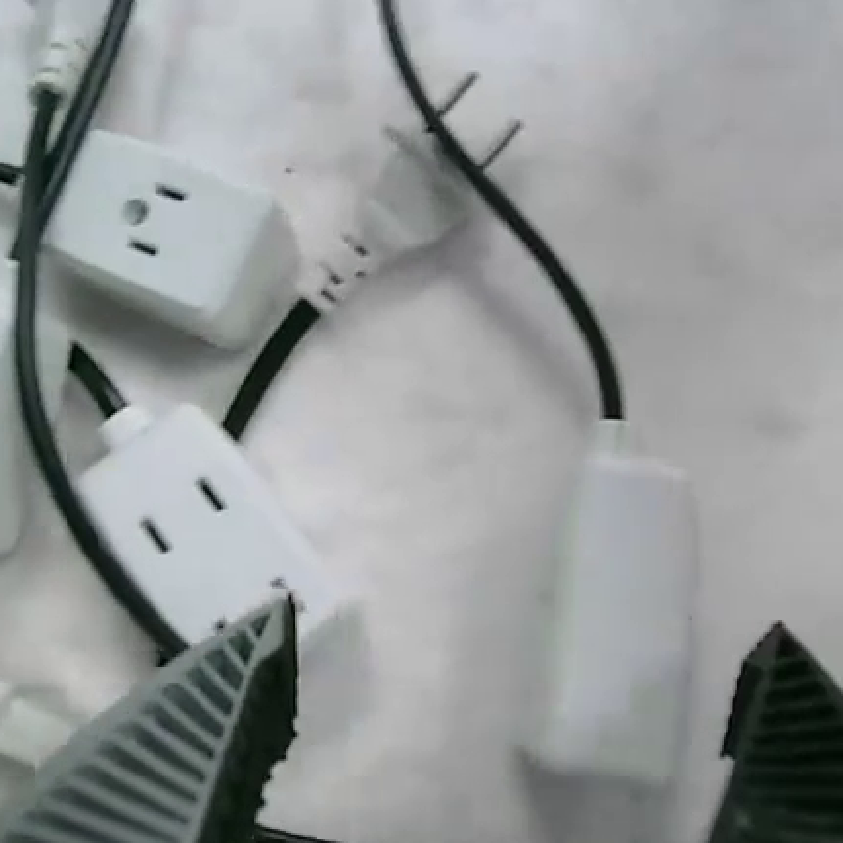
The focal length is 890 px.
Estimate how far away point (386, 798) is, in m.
0.148
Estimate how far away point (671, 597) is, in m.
0.143
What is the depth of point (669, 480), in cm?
14.5
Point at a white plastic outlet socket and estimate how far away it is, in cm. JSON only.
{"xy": [202, 523], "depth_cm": 15.5}
